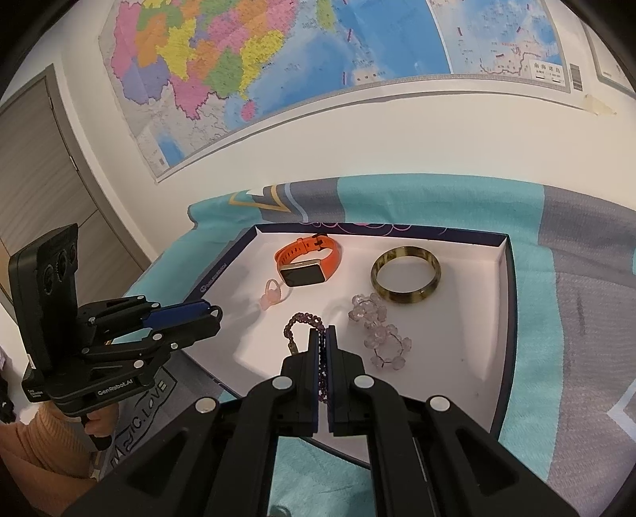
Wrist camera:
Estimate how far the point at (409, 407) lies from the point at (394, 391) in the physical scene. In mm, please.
8
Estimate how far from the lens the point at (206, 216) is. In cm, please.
51.0
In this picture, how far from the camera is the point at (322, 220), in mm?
352
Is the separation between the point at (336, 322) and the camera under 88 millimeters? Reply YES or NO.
NO
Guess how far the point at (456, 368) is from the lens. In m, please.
0.134
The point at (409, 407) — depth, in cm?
7.1
